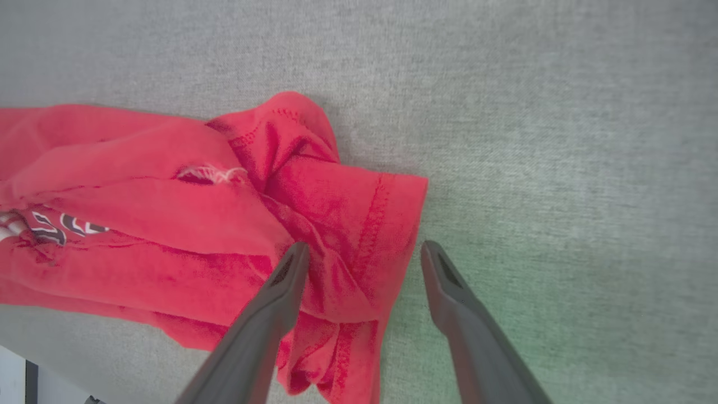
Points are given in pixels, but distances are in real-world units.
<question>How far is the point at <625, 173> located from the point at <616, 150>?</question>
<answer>It comes to 0.9cm.</answer>
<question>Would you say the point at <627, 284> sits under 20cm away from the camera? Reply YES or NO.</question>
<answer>YES</answer>
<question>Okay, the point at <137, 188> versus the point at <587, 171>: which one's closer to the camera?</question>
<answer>The point at <587, 171> is closer.</answer>
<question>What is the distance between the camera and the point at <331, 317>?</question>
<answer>Its depth is about 10.7cm.</answer>
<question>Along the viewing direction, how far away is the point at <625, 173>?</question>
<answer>Somewhere near 9.9cm.</answer>
